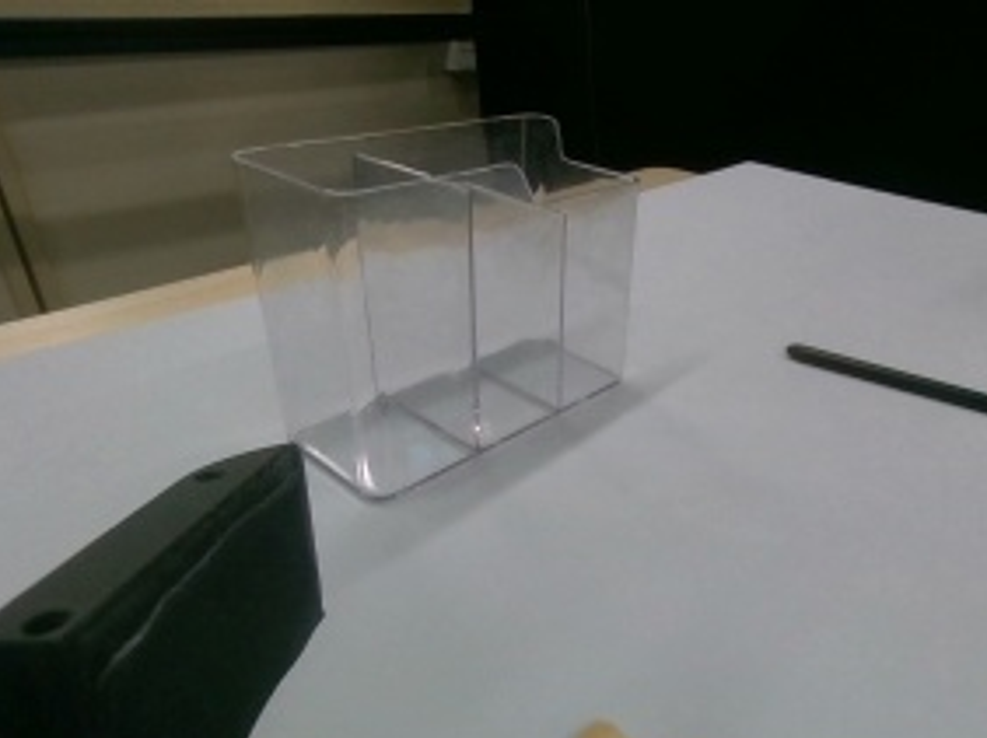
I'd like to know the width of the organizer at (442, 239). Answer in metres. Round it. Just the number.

0.13

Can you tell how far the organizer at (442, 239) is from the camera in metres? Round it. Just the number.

0.22

